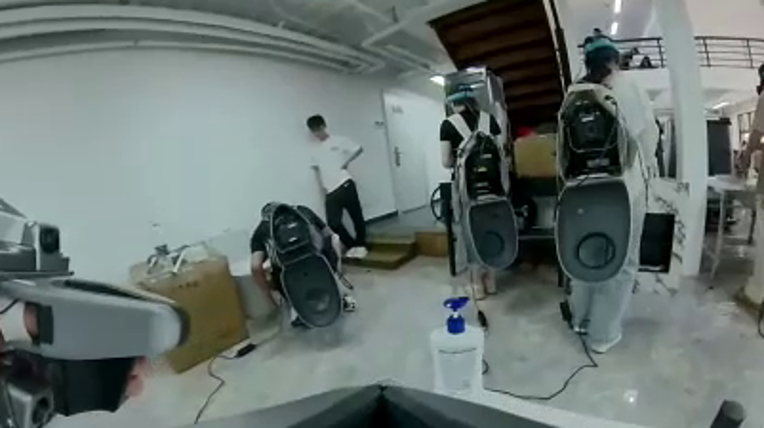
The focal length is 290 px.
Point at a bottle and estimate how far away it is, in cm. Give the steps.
Position in the image: (458, 347)
Edge pixels: (431, 346), (482, 346)
Size in pixels = 482 − 431 = 51 px
Real size ≈ 8.6 cm
Depth = focal length × real size / size in pixels = 290 × 8.6 / 51 = 48.9 cm
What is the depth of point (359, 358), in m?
1.624
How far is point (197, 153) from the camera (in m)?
2.277
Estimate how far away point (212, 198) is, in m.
2.445
